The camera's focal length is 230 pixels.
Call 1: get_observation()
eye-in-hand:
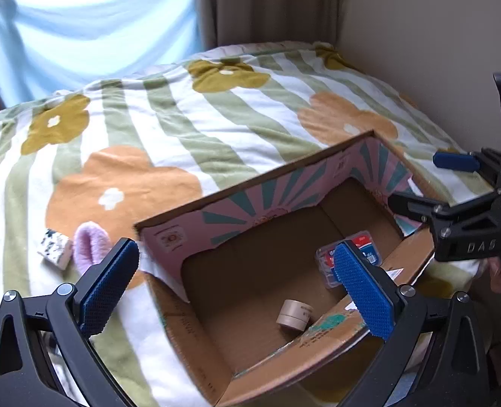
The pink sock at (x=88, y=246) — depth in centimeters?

23 cm

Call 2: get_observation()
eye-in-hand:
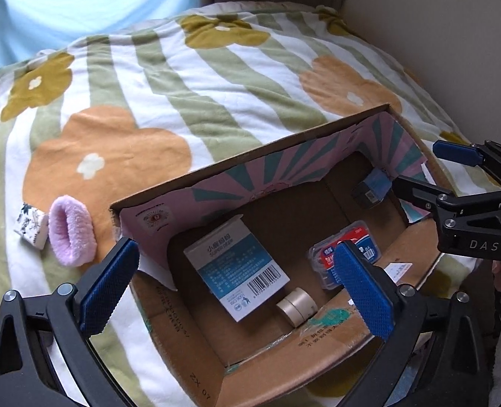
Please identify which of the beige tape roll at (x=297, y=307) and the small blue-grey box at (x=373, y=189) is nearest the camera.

The beige tape roll

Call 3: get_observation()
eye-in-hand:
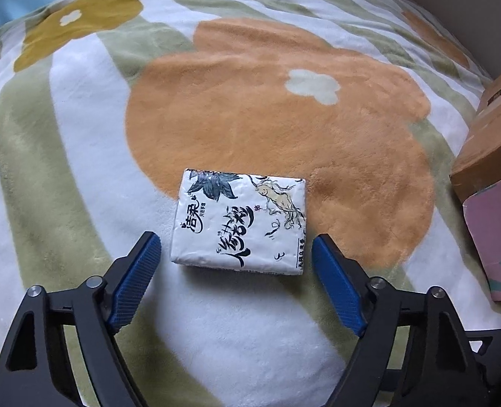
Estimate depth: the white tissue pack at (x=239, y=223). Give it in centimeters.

10 cm

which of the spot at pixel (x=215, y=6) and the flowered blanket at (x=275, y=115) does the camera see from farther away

The spot at pixel (x=215, y=6)

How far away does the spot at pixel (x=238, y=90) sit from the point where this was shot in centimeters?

16 cm

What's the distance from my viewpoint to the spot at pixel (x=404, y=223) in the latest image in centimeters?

14 cm

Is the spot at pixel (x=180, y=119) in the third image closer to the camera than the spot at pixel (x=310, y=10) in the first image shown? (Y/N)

Y

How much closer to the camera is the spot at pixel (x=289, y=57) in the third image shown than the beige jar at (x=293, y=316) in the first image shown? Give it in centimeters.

4 cm

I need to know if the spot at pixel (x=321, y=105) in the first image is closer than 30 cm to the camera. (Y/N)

N

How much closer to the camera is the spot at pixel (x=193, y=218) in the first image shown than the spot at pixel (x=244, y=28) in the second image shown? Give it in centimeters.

33 cm

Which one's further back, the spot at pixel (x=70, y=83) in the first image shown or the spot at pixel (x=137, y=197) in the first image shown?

The spot at pixel (x=70, y=83) in the first image shown

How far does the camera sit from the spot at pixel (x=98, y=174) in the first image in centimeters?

36 cm

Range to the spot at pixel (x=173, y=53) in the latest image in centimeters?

16 cm

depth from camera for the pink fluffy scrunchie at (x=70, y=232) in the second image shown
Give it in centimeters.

19 cm

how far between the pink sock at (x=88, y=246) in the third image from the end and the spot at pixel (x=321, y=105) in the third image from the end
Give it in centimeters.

59 cm

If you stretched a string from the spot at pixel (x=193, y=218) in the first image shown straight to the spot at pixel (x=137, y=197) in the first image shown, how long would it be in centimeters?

16 cm

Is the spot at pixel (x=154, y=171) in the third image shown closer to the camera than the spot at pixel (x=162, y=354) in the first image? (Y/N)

Y

